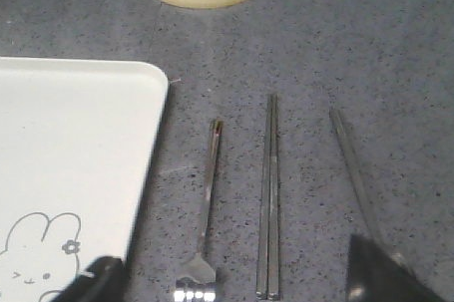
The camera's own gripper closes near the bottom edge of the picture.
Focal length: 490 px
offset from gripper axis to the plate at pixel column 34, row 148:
16 centimetres left, 6 centimetres down
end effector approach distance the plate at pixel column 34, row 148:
27 centimetres
